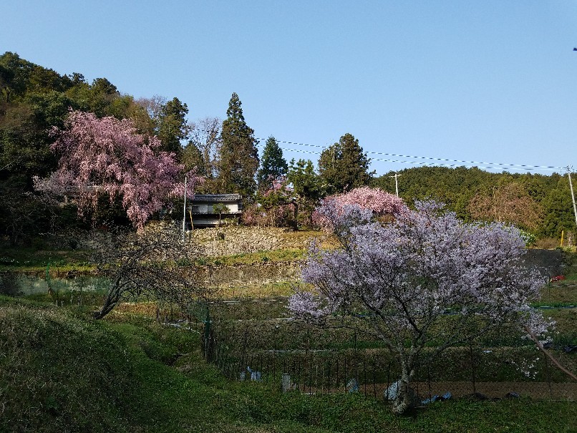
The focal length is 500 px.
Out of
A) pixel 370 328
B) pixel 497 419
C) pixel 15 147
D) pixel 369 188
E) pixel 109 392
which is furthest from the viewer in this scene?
pixel 369 188

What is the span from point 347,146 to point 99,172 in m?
21.4

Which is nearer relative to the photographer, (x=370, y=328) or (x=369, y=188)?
(x=370, y=328)

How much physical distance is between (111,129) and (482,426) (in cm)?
2957

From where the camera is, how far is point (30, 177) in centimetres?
3123

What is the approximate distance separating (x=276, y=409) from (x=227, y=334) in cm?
539

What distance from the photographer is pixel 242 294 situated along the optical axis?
21.3 metres

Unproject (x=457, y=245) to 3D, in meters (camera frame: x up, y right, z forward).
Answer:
(-0.59, 3.42, 10.09)

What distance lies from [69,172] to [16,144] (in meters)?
3.30

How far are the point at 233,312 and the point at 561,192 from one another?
38319 mm

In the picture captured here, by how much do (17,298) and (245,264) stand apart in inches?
484

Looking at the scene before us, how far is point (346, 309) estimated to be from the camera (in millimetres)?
10148

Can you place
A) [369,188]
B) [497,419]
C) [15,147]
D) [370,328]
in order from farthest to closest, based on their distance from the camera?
[369,188], [15,147], [370,328], [497,419]

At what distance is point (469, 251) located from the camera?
995 cm

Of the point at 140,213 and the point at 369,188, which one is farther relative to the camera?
the point at 369,188

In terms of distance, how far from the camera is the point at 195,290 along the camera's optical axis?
46.8 feet

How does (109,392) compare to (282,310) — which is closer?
(109,392)

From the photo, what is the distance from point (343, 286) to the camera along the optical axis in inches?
396

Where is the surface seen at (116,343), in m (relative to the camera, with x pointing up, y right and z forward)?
(-2.60, -3.52, 10.20)

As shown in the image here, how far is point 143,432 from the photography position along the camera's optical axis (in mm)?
6812

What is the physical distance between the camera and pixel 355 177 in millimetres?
42938

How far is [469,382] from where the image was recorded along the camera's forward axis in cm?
1169

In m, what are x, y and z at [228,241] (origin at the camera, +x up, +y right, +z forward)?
(-1.62, -3.86, 32.22)
